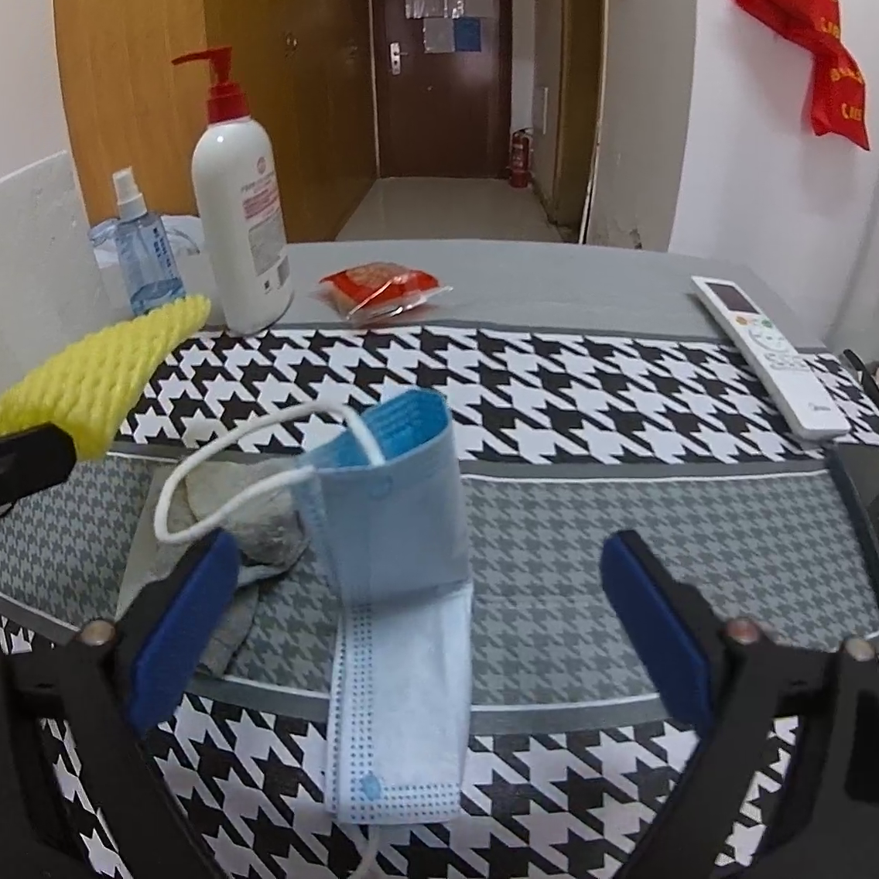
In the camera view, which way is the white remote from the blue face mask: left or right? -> Right
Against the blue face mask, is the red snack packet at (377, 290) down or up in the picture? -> Up
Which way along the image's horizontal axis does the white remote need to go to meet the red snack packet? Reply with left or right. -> Left
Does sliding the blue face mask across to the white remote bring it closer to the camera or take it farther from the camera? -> Farther
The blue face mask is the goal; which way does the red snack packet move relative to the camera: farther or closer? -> Closer
